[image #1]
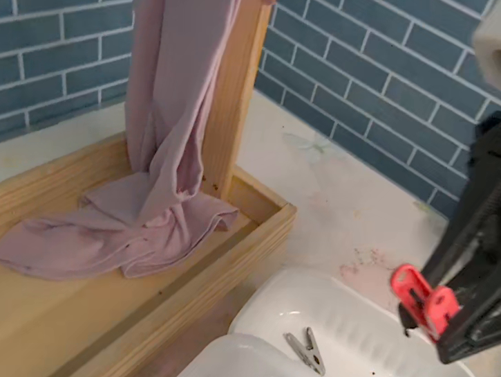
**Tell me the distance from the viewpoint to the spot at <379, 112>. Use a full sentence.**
The range from the camera to the spot at <379, 112> is 833 mm.

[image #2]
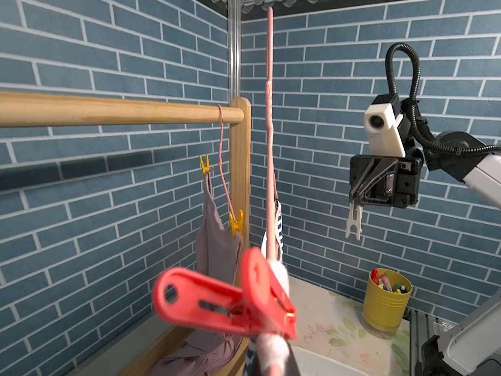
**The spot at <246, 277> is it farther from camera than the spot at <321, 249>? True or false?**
False.

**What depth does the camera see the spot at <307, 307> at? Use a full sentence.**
The z-distance from the camera to the spot at <307, 307> is 766 mm.

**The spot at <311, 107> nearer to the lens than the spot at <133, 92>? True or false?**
False.

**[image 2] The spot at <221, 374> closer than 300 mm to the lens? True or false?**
False.

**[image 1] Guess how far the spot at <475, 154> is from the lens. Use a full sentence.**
The camera sees the spot at <475, 154> at a depth of 220 mm.

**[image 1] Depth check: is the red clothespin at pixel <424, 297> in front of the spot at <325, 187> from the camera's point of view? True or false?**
True.

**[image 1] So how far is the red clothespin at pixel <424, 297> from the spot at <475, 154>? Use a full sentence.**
The Euclidean distance from the red clothespin at pixel <424, 297> to the spot at <475, 154> measures 75 mm.

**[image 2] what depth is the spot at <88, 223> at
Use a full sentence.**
The spot at <88, 223> appears at a camera distance of 588 mm.

